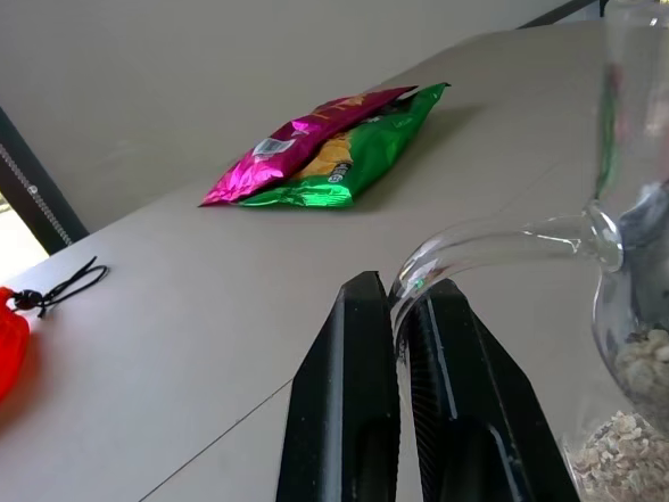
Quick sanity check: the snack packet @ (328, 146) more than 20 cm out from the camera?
Yep

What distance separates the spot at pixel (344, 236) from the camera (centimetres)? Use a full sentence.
The spot at pixel (344, 236) appears at a camera distance of 30.8 cm.

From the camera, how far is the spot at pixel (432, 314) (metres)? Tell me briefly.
The spot at pixel (432, 314) sits 0.074 m from the camera.

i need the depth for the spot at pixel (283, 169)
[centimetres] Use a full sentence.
From where the picture was taken, the spot at pixel (283, 169) is about 37.6 cm away.

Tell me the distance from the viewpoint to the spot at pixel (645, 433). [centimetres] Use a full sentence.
Looking through the camera, the spot at pixel (645, 433) is about 12.6 cm away.

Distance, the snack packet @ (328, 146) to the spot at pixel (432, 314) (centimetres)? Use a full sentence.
The segment joining the snack packet @ (328, 146) and the spot at pixel (432, 314) has a length of 32.8 cm.

